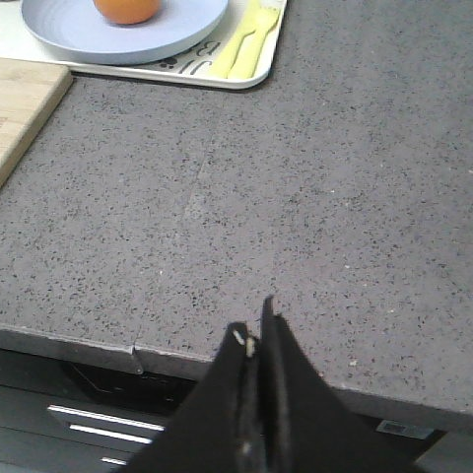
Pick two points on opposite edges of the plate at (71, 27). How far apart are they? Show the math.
True span: about 18.6 cm
Edges: (31, 32), (210, 32)
Apparent span = 210 - 31 = 179 px
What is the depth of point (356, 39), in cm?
53.7
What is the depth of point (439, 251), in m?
0.36
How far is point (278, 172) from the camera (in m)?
0.41
